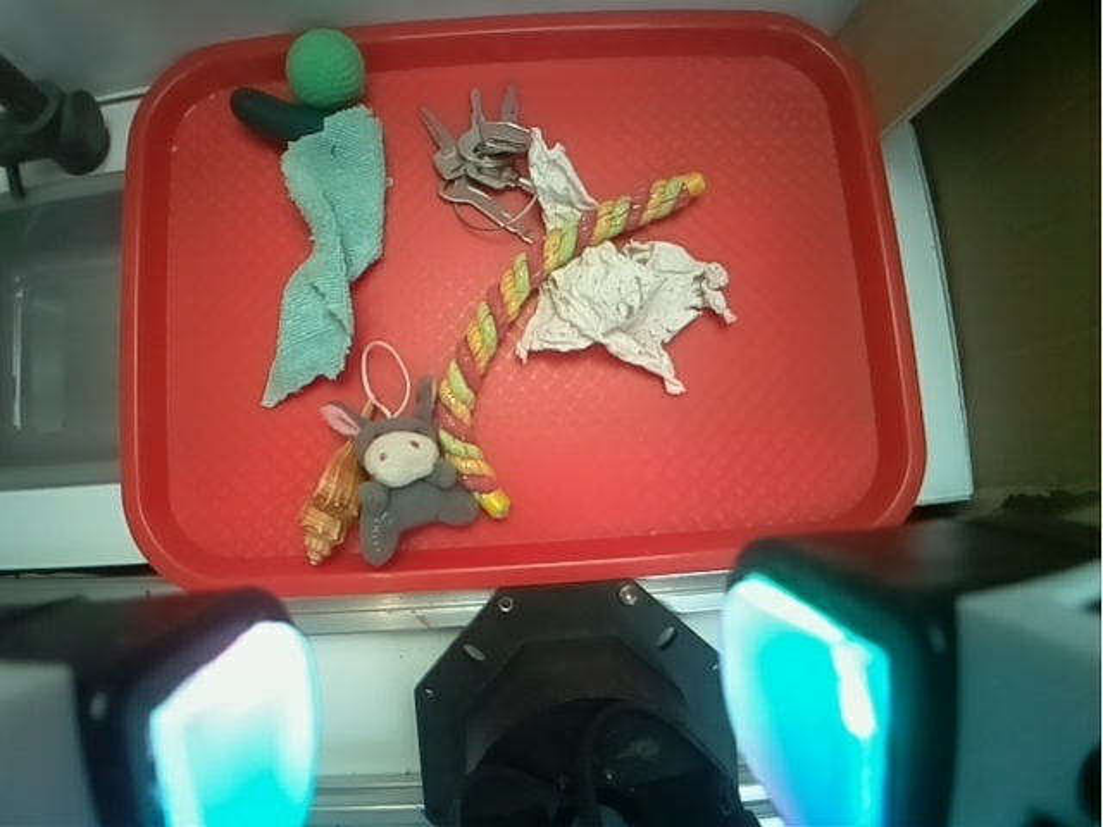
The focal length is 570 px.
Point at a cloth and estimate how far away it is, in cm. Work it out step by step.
Pixel: (326, 257)
Edges: (319, 376), (339, 110)
Size in the image = √((339 − 319)² + (376 − 110)²) = 267 px
Real size ≈ 14.1 cm
Depth = focal length × real size ÷ size in the image = 570 × 14.1 ÷ 267 = 30.1 cm
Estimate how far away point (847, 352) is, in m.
0.296
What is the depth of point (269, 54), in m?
0.297
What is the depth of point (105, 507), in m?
0.298
